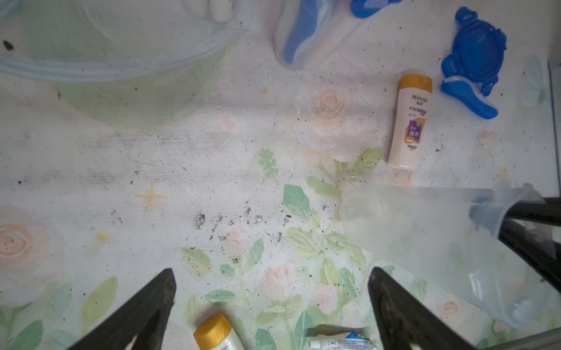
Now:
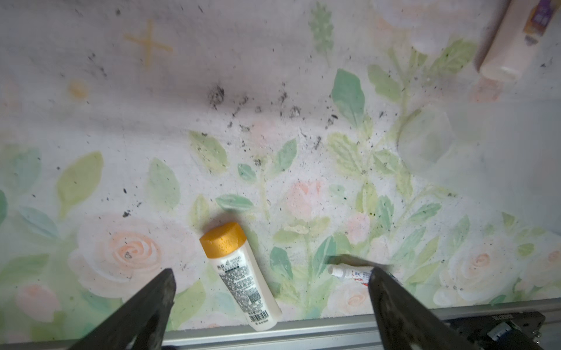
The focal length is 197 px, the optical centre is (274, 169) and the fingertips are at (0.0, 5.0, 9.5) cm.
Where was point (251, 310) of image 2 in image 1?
out of view
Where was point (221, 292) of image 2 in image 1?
out of view
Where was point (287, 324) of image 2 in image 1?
out of view
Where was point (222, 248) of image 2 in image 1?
[211, 341]
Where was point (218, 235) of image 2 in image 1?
[208, 330]
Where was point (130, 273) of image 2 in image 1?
out of view
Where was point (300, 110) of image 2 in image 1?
[261, 217]
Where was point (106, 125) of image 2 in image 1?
[121, 255]
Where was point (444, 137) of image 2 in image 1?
[378, 213]
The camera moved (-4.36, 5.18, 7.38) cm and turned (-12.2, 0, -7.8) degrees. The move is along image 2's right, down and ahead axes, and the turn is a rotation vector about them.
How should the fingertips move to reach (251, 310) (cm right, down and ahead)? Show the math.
Same point in image 1: out of view, so can't triangulate
Depth ≈ 19.9 cm
Right of the camera ≈ -2.3 cm
Down from the camera ≈ 13.4 cm
Offset = (right, down, depth) − fingertips = (-2.3, 13.4, 19.9) − (0.0, 5.0, 9.5) = (-2.3, 8.4, 10.4) cm
Is that point where the fingertips would close? no
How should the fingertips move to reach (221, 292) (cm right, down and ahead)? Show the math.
Same point in image 1: out of view, so can't triangulate
Depth ≈ 22.2 cm
Right of the camera ≈ -5.9 cm
Down from the camera ≈ 13.1 cm
Offset = (right, down, depth) − fingertips = (-5.9, 13.1, 22.2) − (0.0, 5.0, 9.5) = (-5.9, 8.1, 12.7) cm
Is that point where the fingertips would close? no
